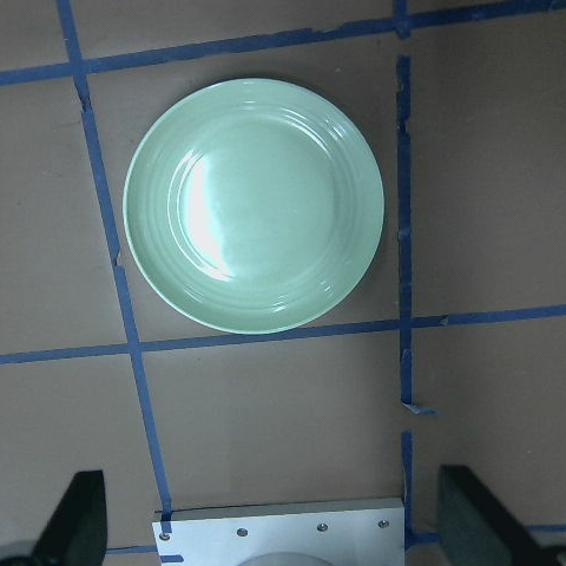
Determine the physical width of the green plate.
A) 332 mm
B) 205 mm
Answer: B
